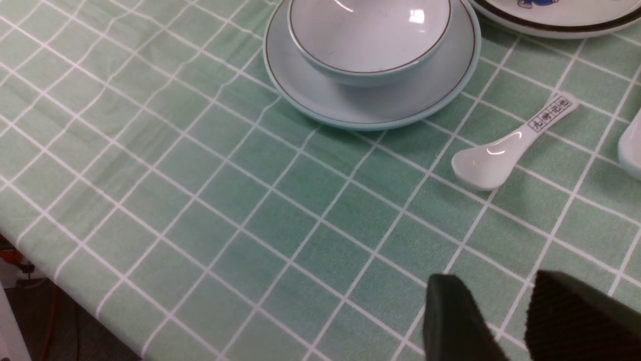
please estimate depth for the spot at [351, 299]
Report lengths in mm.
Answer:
around 318 mm
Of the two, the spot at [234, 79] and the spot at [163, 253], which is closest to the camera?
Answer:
the spot at [163, 253]
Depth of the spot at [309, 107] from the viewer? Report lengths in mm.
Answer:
around 371 mm
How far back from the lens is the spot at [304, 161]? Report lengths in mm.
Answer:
around 368 mm
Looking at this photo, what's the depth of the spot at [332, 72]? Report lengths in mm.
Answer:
around 344 mm
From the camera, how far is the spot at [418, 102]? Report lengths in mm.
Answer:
around 362 mm
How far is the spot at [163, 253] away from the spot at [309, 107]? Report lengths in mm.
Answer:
around 162 mm
